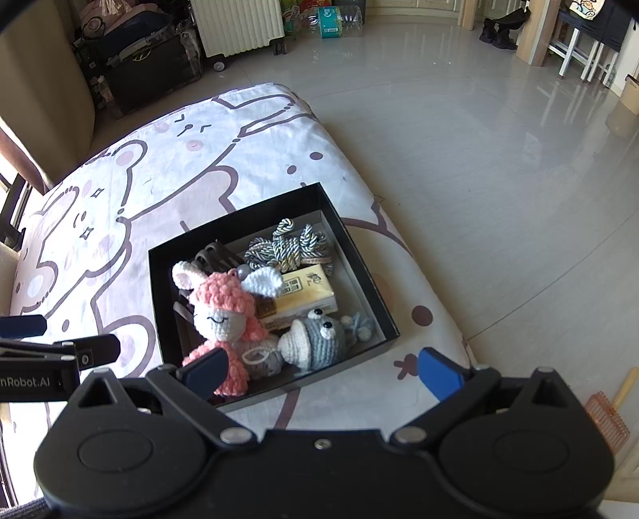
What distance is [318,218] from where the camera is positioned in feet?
1.07

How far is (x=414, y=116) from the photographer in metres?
0.71

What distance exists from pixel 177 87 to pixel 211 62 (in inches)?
7.03

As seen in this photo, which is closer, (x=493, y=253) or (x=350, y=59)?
(x=493, y=253)

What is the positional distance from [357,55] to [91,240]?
1118 mm

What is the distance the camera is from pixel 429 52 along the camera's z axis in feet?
3.18

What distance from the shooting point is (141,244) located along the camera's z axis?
13.94 inches

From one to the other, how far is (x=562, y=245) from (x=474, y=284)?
0.28 m

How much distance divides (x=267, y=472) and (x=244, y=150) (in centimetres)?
45.8

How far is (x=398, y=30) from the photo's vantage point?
1.12 meters

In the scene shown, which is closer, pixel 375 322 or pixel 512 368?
pixel 375 322

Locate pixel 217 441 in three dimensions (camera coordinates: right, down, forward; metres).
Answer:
(-0.023, 0.034, 0.052)

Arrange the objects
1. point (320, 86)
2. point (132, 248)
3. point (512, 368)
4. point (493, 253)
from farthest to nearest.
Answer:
1. point (320, 86)
2. point (493, 253)
3. point (512, 368)
4. point (132, 248)

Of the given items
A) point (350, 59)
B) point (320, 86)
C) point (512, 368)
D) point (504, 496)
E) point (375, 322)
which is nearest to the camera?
point (504, 496)

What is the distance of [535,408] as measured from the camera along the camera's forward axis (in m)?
0.06

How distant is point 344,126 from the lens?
2.285 ft

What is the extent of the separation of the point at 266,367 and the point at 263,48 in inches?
53.97

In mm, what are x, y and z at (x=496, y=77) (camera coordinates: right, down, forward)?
(711, -829, 873)

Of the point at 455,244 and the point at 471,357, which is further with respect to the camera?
the point at 455,244

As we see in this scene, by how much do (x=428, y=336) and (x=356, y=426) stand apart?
0.378 feet

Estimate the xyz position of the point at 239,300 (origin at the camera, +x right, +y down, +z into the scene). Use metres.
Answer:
(-0.068, 0.019, 0.227)

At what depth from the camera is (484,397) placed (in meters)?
0.07

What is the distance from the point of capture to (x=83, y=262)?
351 mm
